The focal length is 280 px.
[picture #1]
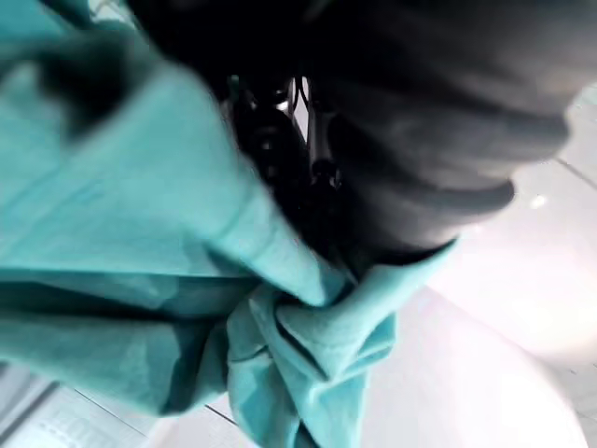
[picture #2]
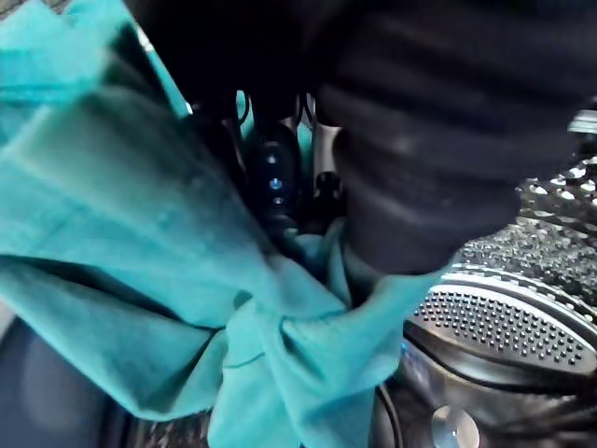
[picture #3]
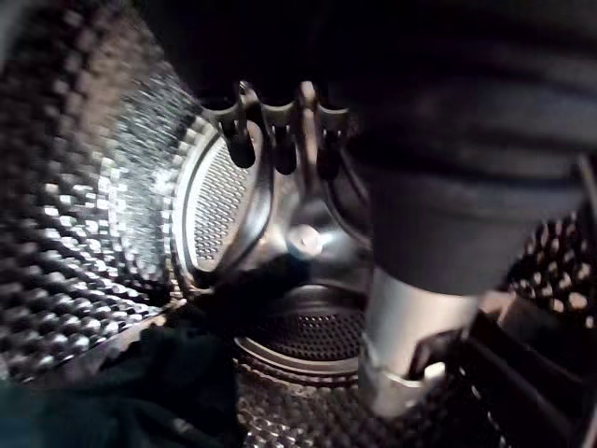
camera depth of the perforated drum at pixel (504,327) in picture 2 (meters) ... 0.446
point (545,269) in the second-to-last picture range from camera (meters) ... 0.404
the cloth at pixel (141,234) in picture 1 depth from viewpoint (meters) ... 0.060
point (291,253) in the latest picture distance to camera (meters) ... 0.537
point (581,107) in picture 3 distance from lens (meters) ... 0.073
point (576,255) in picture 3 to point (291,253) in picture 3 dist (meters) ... 0.457
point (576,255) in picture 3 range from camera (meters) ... 0.098
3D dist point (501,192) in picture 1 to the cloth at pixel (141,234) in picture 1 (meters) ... 0.080
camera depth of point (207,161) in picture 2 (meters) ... 0.083
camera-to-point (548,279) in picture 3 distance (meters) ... 0.105
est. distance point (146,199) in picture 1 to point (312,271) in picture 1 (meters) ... 0.037
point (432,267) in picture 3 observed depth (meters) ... 0.062
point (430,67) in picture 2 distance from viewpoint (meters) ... 0.060
